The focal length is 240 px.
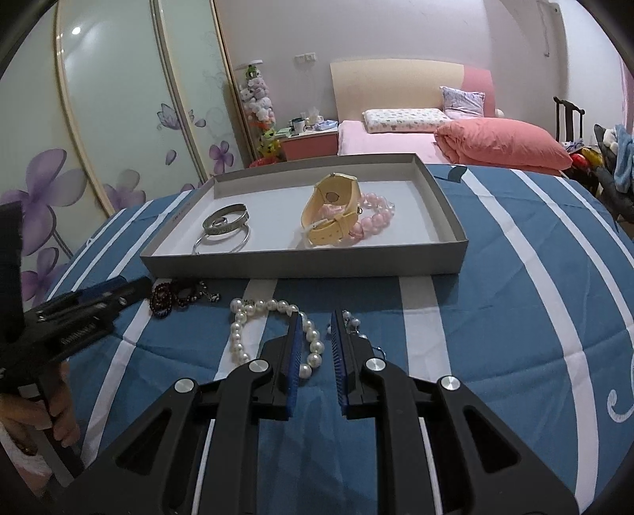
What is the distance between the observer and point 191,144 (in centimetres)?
133.8

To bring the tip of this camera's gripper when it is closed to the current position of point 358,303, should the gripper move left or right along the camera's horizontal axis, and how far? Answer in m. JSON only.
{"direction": "right", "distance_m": 0.031}

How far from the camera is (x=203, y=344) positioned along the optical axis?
0.568ft

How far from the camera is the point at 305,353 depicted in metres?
0.16

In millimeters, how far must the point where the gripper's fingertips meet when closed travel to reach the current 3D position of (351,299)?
62

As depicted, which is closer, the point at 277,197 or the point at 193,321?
the point at 193,321

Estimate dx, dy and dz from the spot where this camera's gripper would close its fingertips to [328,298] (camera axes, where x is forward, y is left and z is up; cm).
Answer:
(6.1, -0.8, 0.5)

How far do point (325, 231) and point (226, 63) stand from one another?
2324mm

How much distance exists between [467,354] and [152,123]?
1562 mm

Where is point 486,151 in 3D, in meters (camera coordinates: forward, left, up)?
(0.804, -0.740, 0.463)

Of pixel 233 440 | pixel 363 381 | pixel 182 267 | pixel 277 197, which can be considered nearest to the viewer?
pixel 233 440

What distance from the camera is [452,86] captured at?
1.46 meters

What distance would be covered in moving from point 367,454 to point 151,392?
0.541ft

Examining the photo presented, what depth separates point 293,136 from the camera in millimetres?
1775

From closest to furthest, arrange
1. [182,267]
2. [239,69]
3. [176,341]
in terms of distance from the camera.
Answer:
[176,341] < [182,267] < [239,69]

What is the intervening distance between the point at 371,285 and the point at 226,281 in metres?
0.13

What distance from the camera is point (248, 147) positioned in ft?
7.01

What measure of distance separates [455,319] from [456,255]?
0.05m

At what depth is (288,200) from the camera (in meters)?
0.32

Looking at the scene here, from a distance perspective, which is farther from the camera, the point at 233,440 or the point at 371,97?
the point at 371,97

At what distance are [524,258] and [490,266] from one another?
0.05 meters

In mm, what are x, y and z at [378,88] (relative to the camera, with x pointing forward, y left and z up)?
(1641, -518, 1403)

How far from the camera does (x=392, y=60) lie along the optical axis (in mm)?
1462

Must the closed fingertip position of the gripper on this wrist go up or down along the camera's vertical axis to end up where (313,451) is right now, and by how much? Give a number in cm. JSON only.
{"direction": "down", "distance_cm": 7.3}

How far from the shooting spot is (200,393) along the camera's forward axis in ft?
0.21

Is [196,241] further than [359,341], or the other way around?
[196,241]

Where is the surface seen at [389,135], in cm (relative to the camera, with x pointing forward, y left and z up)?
(145.9, -49.2, 82.5)
